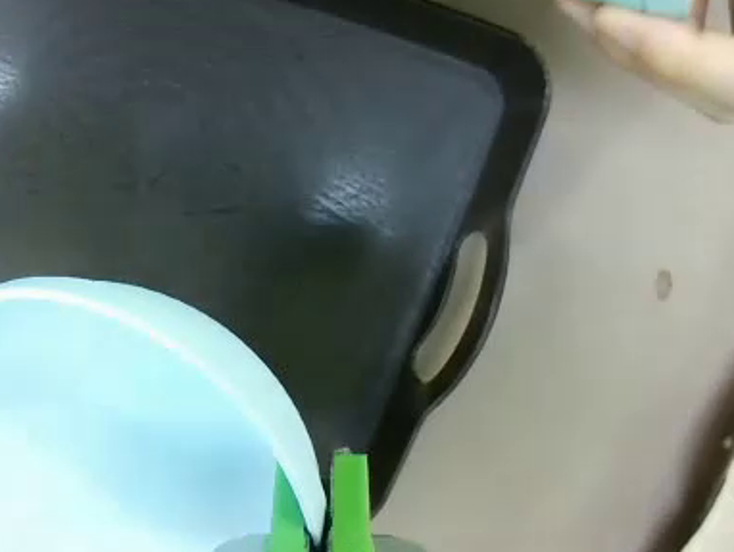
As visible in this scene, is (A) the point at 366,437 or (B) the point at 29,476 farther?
(A) the point at 366,437

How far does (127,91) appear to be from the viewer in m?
0.379

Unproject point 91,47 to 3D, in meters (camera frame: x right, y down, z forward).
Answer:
(-0.162, -0.138, 0.378)

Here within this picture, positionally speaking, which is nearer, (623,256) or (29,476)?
(29,476)

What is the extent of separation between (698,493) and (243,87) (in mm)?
357

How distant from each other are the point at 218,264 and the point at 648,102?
10.07 inches

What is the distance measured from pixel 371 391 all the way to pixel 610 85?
0.214 m

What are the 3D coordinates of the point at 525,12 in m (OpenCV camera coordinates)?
(0.088, -0.143, 0.356)

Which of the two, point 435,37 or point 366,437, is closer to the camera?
point 435,37

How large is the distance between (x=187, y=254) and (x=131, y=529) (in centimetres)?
23.6

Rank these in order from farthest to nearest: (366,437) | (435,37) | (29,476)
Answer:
(366,437) > (435,37) > (29,476)

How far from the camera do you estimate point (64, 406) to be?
6.27 inches

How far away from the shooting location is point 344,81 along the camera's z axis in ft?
1.205

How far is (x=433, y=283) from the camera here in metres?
0.375

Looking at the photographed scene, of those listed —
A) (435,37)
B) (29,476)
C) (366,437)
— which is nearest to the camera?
(29,476)

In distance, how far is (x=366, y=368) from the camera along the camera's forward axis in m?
0.384

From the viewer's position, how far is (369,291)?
0.379m

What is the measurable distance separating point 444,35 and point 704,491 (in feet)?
0.992

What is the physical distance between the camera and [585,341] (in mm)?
374

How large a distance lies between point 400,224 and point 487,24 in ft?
0.377

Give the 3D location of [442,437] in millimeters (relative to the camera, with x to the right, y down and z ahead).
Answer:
(44, 91, 389)

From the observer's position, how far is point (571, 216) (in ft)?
1.203

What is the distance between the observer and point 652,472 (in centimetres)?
37.8
